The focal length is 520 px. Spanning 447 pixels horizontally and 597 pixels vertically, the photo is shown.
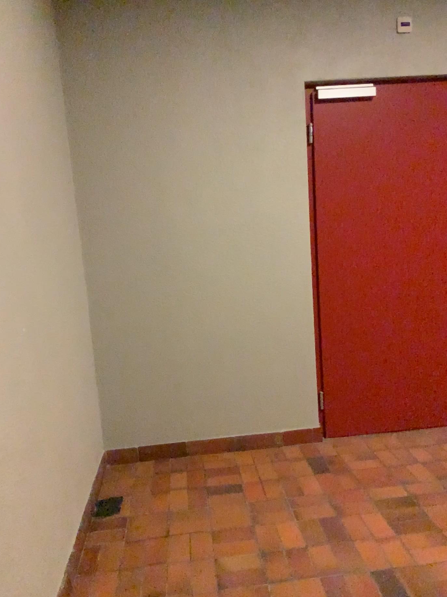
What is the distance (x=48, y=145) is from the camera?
238cm

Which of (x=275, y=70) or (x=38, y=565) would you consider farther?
(x=275, y=70)

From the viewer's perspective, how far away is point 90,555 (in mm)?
2278

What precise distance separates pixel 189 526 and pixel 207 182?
184 centimetres

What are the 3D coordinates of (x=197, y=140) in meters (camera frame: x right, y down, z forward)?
(-0.15, -0.91, 2.97)

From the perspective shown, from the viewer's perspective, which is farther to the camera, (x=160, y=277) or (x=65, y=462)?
(x=160, y=277)

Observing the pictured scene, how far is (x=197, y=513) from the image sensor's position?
101 inches

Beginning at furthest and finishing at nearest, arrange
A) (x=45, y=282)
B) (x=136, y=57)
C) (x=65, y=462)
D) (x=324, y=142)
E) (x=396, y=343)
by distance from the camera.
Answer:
(x=396, y=343) → (x=324, y=142) → (x=136, y=57) → (x=65, y=462) → (x=45, y=282)

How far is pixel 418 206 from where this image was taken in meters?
3.18

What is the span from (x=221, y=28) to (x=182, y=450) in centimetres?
249

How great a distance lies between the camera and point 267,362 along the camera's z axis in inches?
126

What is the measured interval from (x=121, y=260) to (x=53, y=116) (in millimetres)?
869

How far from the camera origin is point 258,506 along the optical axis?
2592 mm

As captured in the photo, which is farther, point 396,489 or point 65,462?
point 396,489

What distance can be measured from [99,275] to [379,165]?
180cm

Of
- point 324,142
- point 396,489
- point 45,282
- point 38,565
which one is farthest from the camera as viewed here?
point 324,142

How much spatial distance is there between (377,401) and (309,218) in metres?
1.26

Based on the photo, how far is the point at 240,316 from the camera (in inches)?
124

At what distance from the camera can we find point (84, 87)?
287 cm

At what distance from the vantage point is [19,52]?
204 centimetres

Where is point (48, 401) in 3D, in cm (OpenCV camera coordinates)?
(-68, 40, 203)

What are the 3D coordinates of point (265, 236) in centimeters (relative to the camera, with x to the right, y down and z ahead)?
(25, -37, 309)

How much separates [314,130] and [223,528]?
2219 mm
